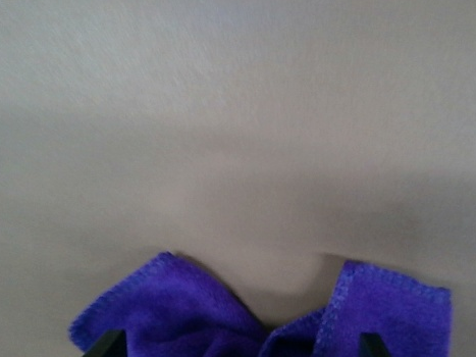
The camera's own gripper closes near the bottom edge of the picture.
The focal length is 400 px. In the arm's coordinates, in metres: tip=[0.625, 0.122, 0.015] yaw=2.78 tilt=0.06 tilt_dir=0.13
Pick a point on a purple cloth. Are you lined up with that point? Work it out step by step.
Purple cloth: pixel (250, 343)
Spot straight below the gripper: (248, 331)
Offset right in the picture ≈ 0.002 m
Offset up in the picture ≈ -0.005 m
Picture right, in the arm's axes = (cos(yaw), sin(yaw)) = (cos(2.78), sin(2.78)) = (-0.935, 0.354)
Picture up, in the arm's axes = (-sin(yaw), cos(yaw)) = (-0.354, -0.935)
Move = offset right × picture right + offset up × picture up = 0.002 × (-0.935, 0.354) + (-0.005) × (-0.354, -0.935) = (0.000, 0.005) m
Goal = tip + move = (0.625, 0.122) + (0.000, 0.005) = (0.625, 0.127) m
Length of the move = √(0.000² + 0.005²) = 0.005 m
Lined up (within 0.02 m)? 0.005 < 0.02, so yes
